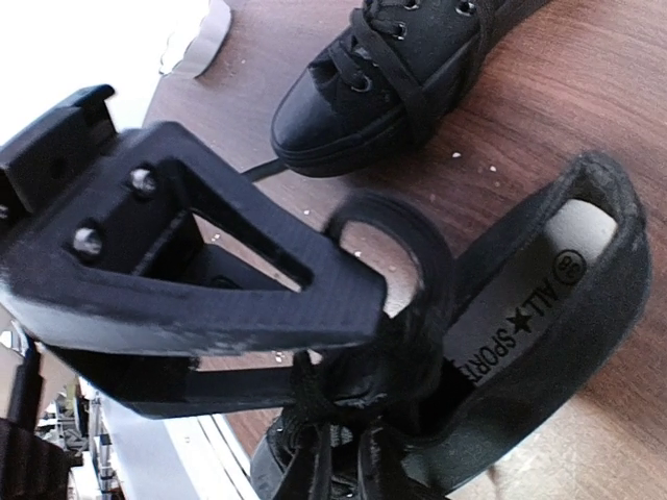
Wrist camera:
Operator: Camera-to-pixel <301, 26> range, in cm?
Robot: About 28 cm
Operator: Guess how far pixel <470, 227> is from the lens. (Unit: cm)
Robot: About 16 cm
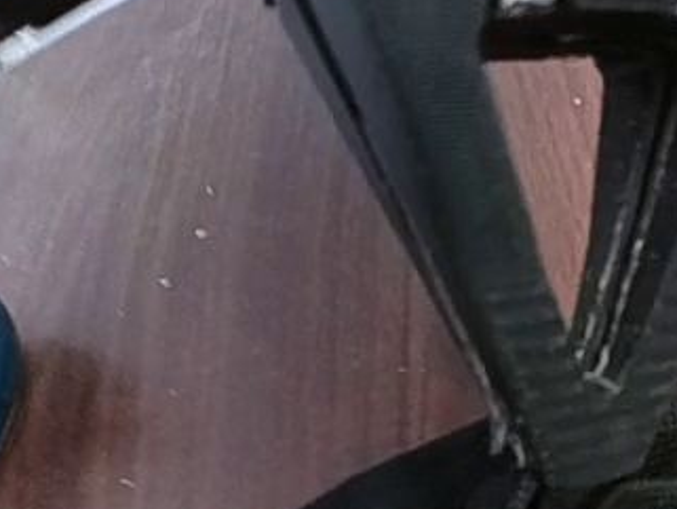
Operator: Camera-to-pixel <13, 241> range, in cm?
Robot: About 38 cm
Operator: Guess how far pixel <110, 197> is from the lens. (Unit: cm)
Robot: About 35 cm
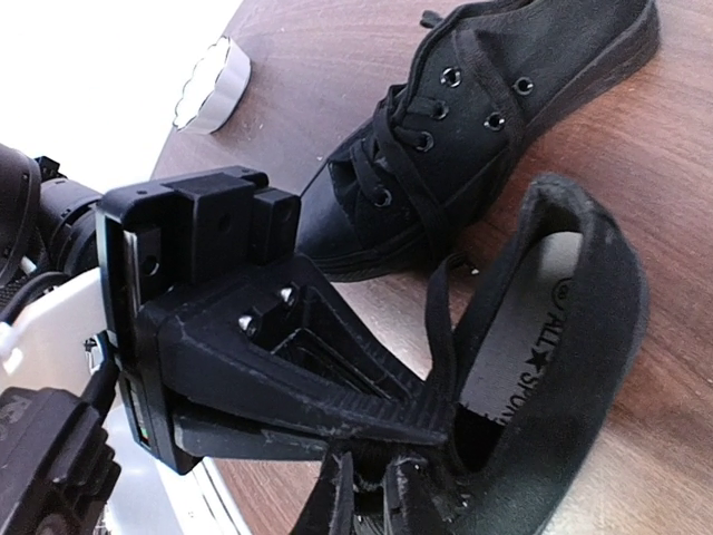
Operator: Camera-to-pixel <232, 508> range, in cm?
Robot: About 28 cm
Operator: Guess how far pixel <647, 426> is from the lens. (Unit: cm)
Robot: About 11 cm
